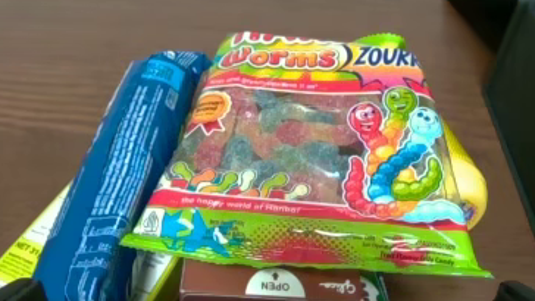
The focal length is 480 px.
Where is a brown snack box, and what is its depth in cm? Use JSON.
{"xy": [227, 291], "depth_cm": 19.1}
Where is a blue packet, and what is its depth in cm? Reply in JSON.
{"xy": [83, 267], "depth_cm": 18.3}
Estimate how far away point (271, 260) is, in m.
0.185
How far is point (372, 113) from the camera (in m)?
0.232
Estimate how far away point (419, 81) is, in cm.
24.2
